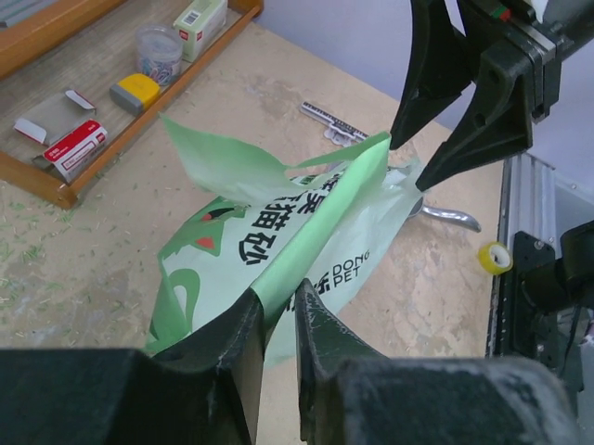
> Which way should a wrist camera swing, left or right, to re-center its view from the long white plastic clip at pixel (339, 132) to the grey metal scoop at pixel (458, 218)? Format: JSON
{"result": "right"}
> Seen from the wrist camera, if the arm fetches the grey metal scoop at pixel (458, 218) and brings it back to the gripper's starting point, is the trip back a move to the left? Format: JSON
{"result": "yes"}
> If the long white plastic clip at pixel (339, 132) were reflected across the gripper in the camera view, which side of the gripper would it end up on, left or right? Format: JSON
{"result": "left"}
